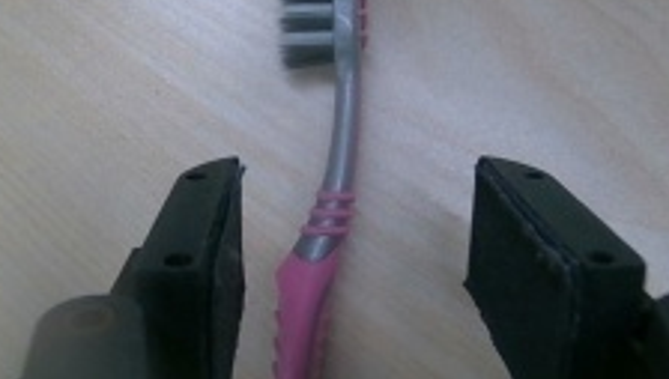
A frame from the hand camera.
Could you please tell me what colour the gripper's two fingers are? Black or very dark
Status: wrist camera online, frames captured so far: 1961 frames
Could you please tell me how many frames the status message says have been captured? 1961 frames
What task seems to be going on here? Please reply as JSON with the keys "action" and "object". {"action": "reaching to grasp", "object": "toothbrush"}
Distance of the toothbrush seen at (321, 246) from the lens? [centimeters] ~12.8 cm
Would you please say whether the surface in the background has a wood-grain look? Yes, it does
